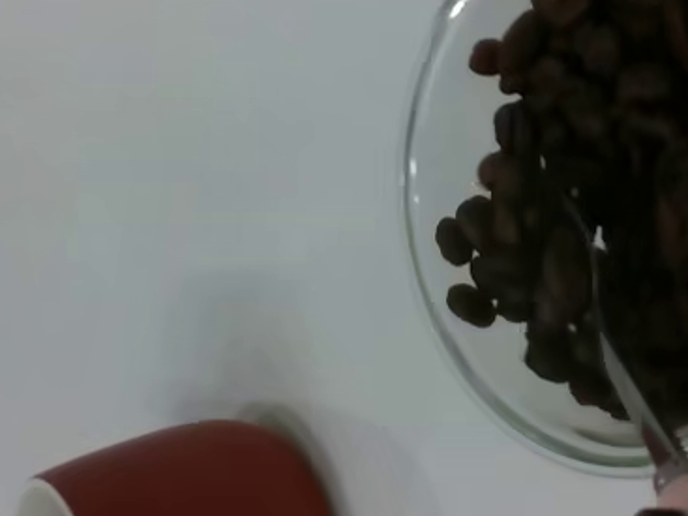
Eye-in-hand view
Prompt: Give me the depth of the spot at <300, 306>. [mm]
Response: 382 mm.

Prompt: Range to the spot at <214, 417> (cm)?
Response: 43.6 cm.

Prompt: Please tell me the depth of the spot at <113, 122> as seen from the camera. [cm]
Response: 47.6 cm.

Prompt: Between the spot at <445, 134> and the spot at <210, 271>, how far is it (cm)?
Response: 22.8 cm.

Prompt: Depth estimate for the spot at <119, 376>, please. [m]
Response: 0.499 m.

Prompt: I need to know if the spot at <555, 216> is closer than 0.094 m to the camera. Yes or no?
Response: No.

